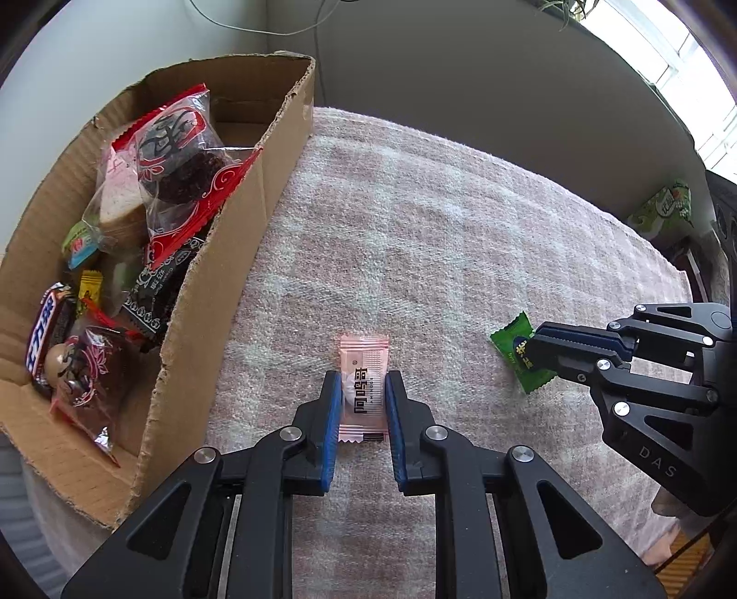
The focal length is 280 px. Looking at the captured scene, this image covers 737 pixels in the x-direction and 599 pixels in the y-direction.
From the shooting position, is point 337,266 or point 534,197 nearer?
point 337,266

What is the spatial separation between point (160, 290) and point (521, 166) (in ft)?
2.603

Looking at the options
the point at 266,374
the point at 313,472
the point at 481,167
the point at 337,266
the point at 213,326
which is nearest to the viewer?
the point at 313,472

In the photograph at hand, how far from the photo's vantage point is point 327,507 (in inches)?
4.19

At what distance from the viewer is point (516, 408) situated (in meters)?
0.137

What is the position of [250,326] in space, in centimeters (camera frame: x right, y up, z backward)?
(-5.6, -1.0, -13.3)

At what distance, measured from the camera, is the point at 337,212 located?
0.160 metres

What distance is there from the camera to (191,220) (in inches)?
3.17

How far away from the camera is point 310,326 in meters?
0.137

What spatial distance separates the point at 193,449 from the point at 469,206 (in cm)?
21.1

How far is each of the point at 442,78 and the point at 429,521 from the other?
668mm

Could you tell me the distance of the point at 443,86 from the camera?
0.444 m

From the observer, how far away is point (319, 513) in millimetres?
105

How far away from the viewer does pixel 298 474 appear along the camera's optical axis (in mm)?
66

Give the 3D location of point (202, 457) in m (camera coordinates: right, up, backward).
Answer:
(-0.046, -0.044, -0.063)

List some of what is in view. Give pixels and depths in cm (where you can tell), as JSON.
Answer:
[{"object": "green packet", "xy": [665, 210]}, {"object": "green candy", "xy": [511, 341], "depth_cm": 14.2}, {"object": "pink candy wrapper", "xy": [363, 363], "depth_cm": 11.9}, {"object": "cloth", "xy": [438, 240], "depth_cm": 16.5}]

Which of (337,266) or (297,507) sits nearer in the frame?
(297,507)

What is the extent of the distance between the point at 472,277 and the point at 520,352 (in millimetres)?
52
